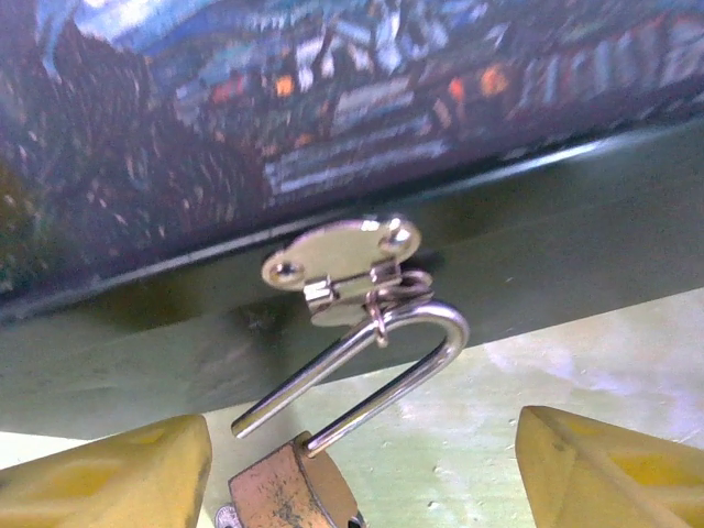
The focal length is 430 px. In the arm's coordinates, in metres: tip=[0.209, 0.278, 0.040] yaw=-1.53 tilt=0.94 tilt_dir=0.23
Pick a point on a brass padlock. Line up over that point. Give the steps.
Brass padlock: pixel (288, 493)
Where the gripper would land: (392, 444)
Error right in the image ≈ -0.021 m
Error up in the image ≈ -0.011 m
Image right, in the arm's axes = (cos(yaw), sin(yaw)) = (cos(-1.53), sin(-1.53)) = (0.041, -0.999)
Image up, in the arm's axes = (-sin(yaw), cos(yaw)) = (0.999, 0.041)
Move = error right × image right + error up × image up = -0.021 × (0.041, -0.999) + (-0.011) × (0.999, 0.041) = (-0.012, 0.021) m
New position = tip + move = (0.209, 0.278) + (-0.012, 0.021) = (0.197, 0.299) m
Distance to move = √((-0.012)² + 0.021²) = 0.024 m
Lined up to begin with (within 0.02 m)? 0.024 ≥ 0.02, so no
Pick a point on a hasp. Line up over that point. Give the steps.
Hasp: pixel (342, 259)
Where the gripper would land: (392, 444)
Error right in the image ≈ 0.009 m, ignoring height (the point only appears left of the landing spot because of the viewpoint)
Error up in the image ≈ 0.019 m
Image right, in the arm's axes = (cos(yaw), sin(yaw)) = (cos(-1.53), sin(-1.53)) = (0.041, -0.999)
Image up, in the arm's axes = (-sin(yaw), cos(yaw)) = (0.999, 0.041)
Move = error right × image right + error up × image up = 0.009 × (0.041, -0.999) + 0.019 × (0.999, 0.041) = (0.019, -0.008) m
New position = tip + move = (0.209, 0.278) + (0.019, -0.008) = (0.228, 0.270) m
Distance to move = √(0.019² + (-0.008)²) = 0.021 m
Lined up to begin with (within 0.02 m)? 0.021 ≥ 0.02, so no
